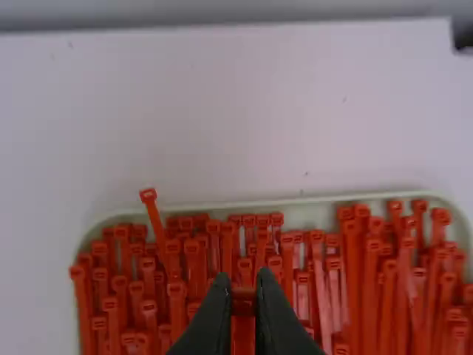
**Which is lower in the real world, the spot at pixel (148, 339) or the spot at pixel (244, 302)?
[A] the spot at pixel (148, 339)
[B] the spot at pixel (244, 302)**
[A]

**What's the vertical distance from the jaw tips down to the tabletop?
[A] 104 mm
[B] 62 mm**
[A]

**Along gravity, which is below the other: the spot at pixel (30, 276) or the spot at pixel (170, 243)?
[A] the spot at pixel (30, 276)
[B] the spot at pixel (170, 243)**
[A]

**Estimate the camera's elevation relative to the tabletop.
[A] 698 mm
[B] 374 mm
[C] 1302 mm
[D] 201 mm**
[D]

